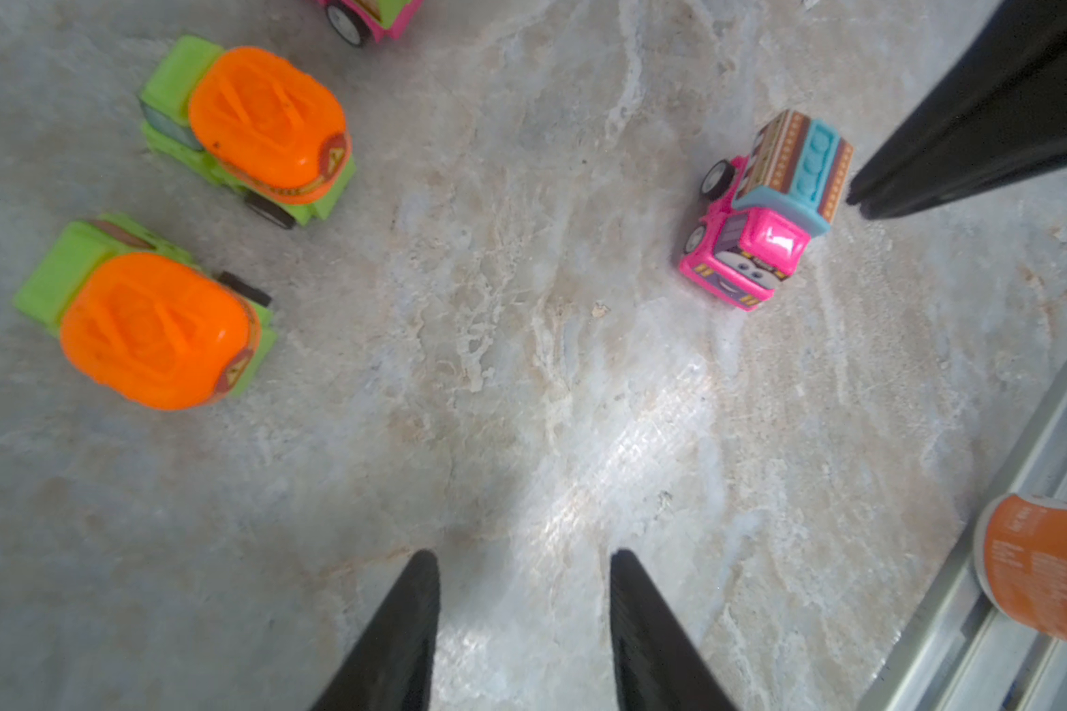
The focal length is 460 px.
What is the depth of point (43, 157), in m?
0.118
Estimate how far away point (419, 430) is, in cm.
13.2
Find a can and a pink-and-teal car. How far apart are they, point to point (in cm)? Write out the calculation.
Can: pixel (1045, 547), depth ≈ 15.6 cm
Pink-and-teal car: pixel (772, 193), depth ≈ 13.2 cm
Gap across the image ≈ 15.0 cm
Depth gap = 15.6 − 13.2 = 2.4 cm
Total distance = √(gap across the image² + depth gap²) = √(15.0² + 2.4²) = 15.2 cm
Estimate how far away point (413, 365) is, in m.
0.134
